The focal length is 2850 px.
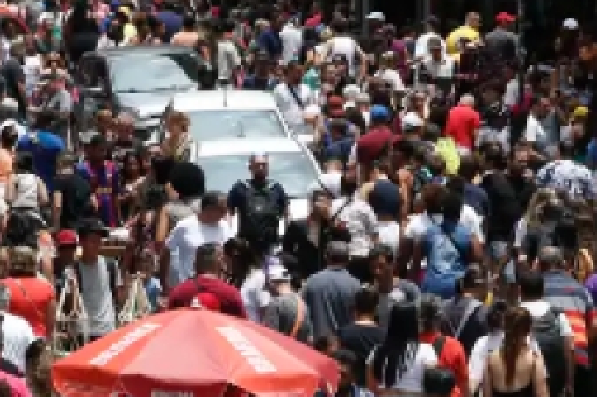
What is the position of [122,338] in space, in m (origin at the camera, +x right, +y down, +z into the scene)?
(-0.94, 0.75, 15.23)

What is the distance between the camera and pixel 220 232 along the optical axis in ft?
77.4

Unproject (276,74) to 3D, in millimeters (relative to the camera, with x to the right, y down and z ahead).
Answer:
(-310, -1753, 40440)

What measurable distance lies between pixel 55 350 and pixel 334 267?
9.68 feet

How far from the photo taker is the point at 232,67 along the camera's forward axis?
4183 cm

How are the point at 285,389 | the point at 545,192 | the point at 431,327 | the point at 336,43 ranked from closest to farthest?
the point at 285,389 → the point at 431,327 → the point at 545,192 → the point at 336,43

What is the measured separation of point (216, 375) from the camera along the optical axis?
14.7 meters

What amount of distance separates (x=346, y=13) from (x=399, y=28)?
1.15 meters

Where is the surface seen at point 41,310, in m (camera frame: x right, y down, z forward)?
(-1.73, 0.75, 19.16)

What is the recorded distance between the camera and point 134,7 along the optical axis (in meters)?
48.8

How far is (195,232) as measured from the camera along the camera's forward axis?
23.5 meters

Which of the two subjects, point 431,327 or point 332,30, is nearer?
point 431,327

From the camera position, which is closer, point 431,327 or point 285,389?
point 285,389

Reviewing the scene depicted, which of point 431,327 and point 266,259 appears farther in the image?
point 266,259

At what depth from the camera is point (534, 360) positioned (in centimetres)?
1783

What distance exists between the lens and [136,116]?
36079mm

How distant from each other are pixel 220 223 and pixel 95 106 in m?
13.9

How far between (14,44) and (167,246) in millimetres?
17866

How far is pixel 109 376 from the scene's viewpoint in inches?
585

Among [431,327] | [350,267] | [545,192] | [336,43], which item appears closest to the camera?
[431,327]

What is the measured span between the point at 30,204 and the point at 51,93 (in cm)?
899

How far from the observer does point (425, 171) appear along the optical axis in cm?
2943

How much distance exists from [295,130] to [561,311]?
1350 cm
